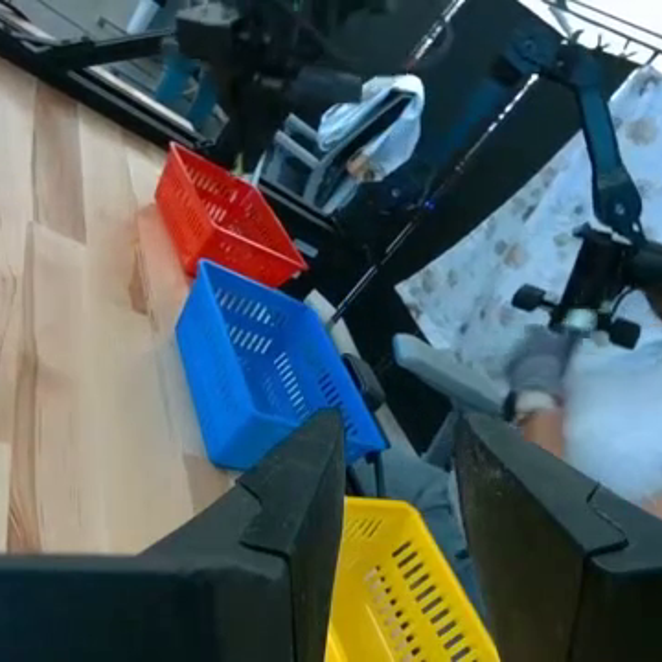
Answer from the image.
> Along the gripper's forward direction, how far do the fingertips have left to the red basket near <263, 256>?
about 43.6 centimeters
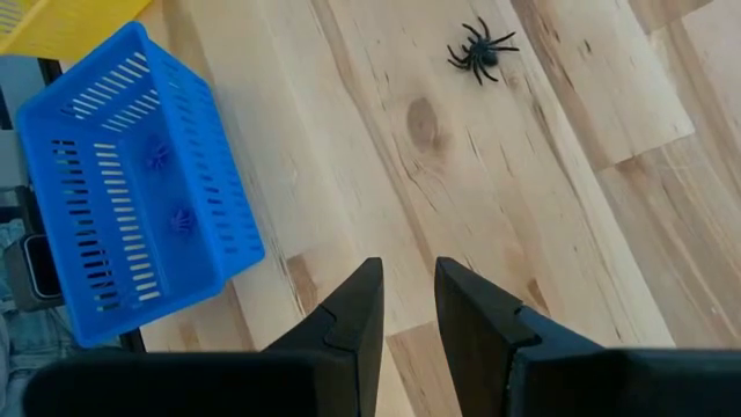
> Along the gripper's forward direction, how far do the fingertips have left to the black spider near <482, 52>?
about 11.5 centimeters
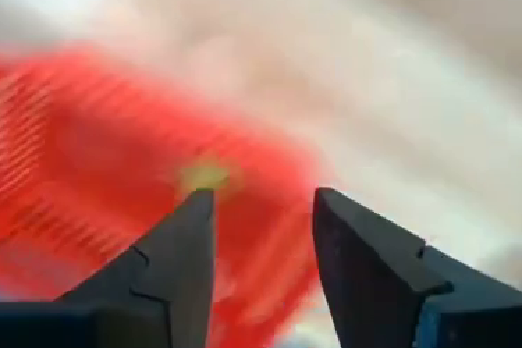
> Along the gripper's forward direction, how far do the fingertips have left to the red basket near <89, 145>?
about 11.5 centimeters
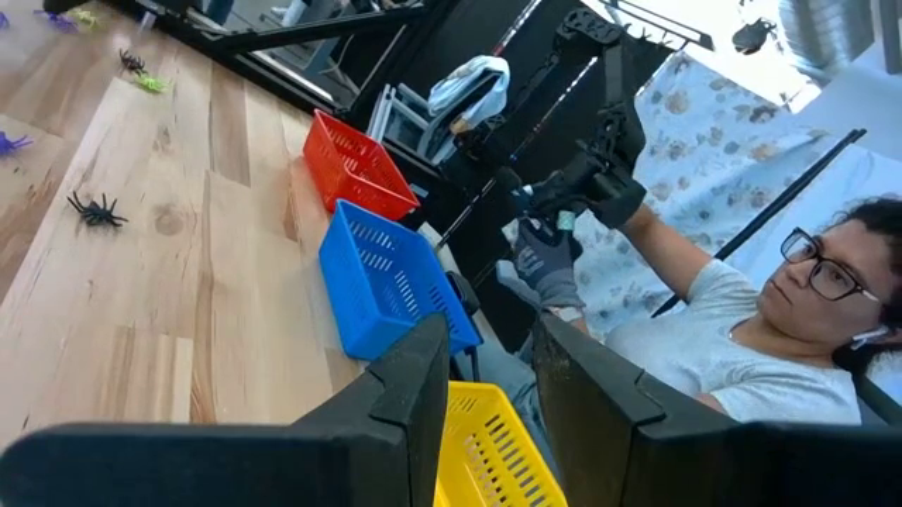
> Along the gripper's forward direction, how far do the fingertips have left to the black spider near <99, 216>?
about 19.4 centimeters
